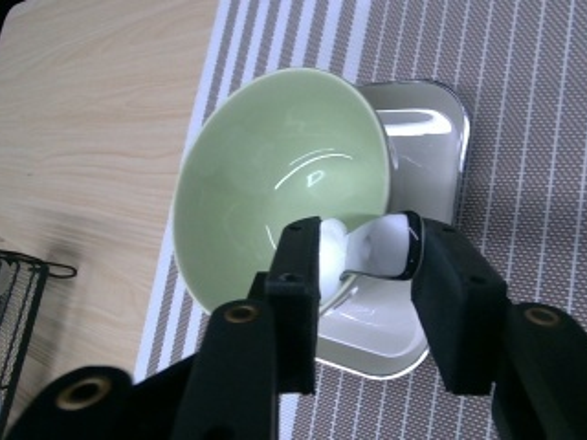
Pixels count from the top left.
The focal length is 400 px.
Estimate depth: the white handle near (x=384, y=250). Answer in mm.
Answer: 108 millimetres
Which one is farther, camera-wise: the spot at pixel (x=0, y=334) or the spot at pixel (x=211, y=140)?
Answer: The spot at pixel (x=0, y=334)
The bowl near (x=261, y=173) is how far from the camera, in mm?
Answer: 233 millimetres
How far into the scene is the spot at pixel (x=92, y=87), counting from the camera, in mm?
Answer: 448 millimetres
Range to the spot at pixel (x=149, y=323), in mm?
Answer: 318 millimetres
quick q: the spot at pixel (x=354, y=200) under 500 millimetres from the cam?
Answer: Yes
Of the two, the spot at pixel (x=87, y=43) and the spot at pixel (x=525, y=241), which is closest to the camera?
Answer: The spot at pixel (x=525, y=241)
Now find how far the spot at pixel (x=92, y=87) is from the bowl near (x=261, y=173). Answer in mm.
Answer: 314 millimetres
